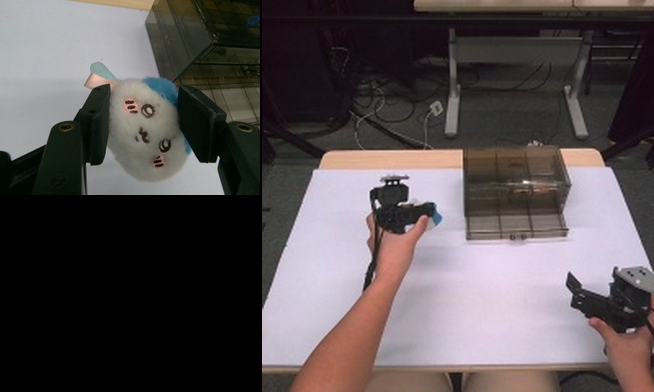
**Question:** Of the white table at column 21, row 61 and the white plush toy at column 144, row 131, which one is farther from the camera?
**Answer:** The white table, by depth.

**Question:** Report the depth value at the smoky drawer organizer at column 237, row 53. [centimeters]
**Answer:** Depth: 18.8 centimeters.

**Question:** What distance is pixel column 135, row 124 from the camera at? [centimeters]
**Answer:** About 8.2 centimeters from the camera.

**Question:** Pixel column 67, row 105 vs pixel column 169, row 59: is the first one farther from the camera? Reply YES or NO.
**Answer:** NO

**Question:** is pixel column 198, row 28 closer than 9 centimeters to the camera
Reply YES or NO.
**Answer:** NO

